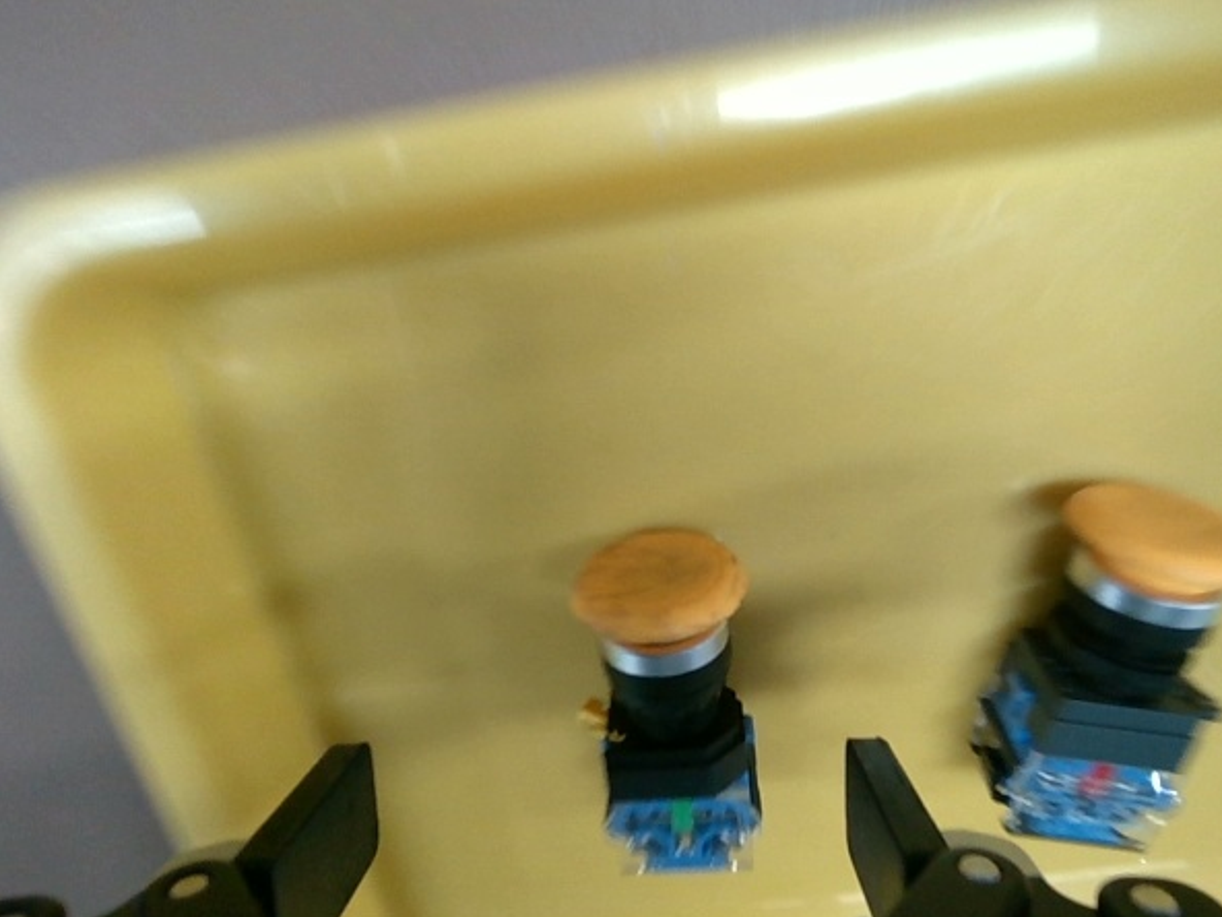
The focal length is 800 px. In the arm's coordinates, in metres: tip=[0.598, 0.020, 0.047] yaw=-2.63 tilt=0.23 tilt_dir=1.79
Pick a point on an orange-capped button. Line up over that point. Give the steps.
Orange-capped button: at (1165, 544)
Going straight down, the gripper lands at: (619, 702)
Offset right in the picture ≈ 0.113 m
Offset up in the picture ≈ 0.040 m
Picture right, in the arm's axes = (cos(yaw), sin(yaw)) = (cos(-2.63), sin(-2.63)) = (-0.872, -0.490)
Picture up, in the arm's axes = (-sin(yaw), cos(yaw)) = (0.490, -0.872)
Move = offset right * picture right + offset up * picture up = 0.113 * (-0.872, -0.490) + 0.040 * (0.490, -0.872) = (-0.079, -0.090) m
Target = tip + move = (0.598, 0.020) + (-0.079, -0.090) = (0.519, -0.070) m
Length of the move = sqrt((-0.079)^2 + (-0.090)^2) = 0.120 m
Lined up to begin with (within 0.02 m)? 0.120 >= 0.02, so no
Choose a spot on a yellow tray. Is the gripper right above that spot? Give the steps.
Yellow tray: at (826, 304)
Going straight down, the gripper lands at: (619, 702)
Offset right in the picture ≈ 0.044 m
Offset up in the picture ≈ 0.085 m
Picture right, in the arm's axes = (cos(yaw), sin(yaw)) = (cos(-2.63), sin(-2.63)) = (-0.872, -0.490)
Picture up, in the arm's axes = (-sin(yaw), cos(yaw)) = (0.490, -0.872)
Move = offset right * picture right + offset up * picture up = 0.044 * (-0.872, -0.490) + 0.085 * (0.490, -0.872) = (0.003, -0.096) m
Target = tip + move = (0.598, 0.020) + (0.003, -0.096) = (0.601, -0.076) m
Length of the move = sqrt(0.003^2 + (-0.096)^2) = 0.096 m
Lined up (within 0.02 m)? 0.096 >= 0.02, so no
